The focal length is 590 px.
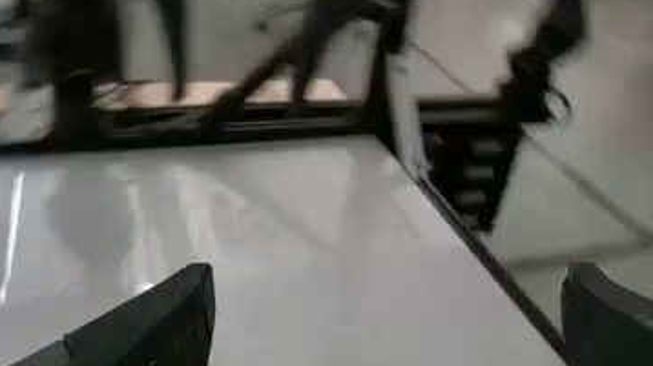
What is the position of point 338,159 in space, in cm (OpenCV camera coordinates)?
(1.5, -2.9, 72.0)

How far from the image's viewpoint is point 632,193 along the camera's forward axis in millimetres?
2392

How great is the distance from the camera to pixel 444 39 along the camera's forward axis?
314.3 centimetres

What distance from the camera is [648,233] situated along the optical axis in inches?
85.51

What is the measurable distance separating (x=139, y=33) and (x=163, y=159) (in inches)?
5.50

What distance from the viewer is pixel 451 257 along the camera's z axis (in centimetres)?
58.1

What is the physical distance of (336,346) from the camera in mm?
466

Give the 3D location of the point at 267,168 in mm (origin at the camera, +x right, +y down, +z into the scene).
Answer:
(-68, -17, 684)

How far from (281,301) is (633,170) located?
248.3 centimetres

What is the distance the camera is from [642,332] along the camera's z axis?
3.07 inches

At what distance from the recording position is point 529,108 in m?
0.88

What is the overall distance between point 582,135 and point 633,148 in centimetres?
23.7

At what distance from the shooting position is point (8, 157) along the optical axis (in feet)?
2.09

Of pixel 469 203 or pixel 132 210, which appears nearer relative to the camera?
pixel 132 210

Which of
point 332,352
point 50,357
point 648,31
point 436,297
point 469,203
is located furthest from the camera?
point 648,31

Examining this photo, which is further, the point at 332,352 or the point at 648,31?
the point at 648,31

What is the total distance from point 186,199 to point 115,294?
0.15m

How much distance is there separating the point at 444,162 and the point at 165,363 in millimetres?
803

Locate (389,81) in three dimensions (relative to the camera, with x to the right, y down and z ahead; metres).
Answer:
(0.079, -0.127, 0.738)

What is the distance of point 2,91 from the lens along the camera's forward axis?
733 millimetres

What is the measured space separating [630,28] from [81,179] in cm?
413.8

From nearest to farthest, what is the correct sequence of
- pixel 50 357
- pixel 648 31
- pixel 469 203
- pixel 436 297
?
pixel 50 357 → pixel 436 297 → pixel 469 203 → pixel 648 31

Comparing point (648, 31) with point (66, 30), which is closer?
point (66, 30)
